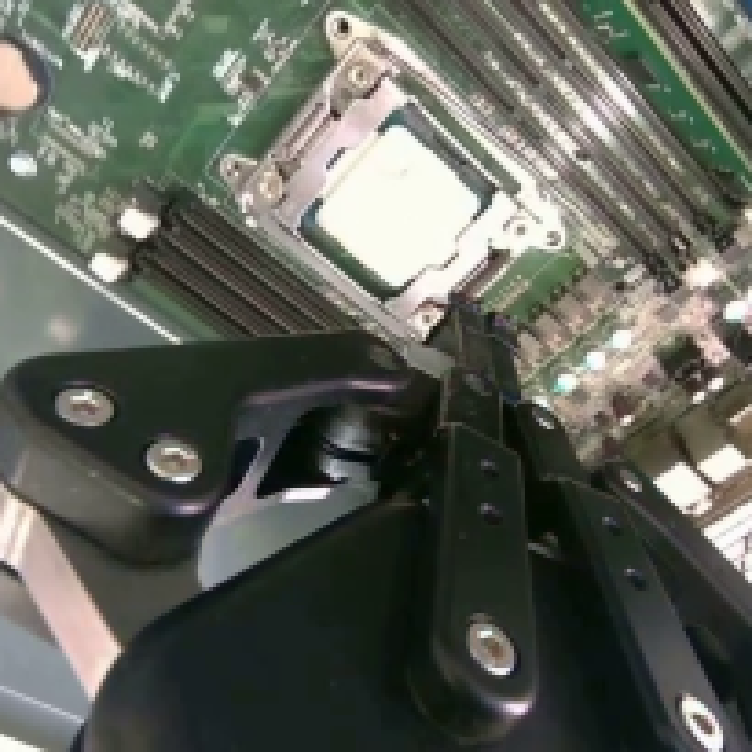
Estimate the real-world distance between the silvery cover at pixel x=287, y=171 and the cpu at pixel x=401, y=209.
0.038 meters
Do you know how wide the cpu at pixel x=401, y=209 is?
0.043 meters
